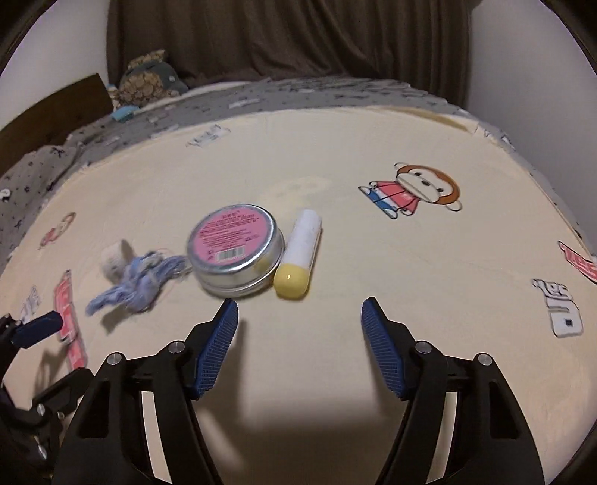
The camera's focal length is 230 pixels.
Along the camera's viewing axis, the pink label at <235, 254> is 14 centimeters out.
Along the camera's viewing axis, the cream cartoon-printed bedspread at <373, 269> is 15 centimeters out.
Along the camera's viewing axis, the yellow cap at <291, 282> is 13 centimeters out.
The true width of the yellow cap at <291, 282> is 2 centimeters.
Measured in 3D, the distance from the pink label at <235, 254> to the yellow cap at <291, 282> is 4 centimeters.
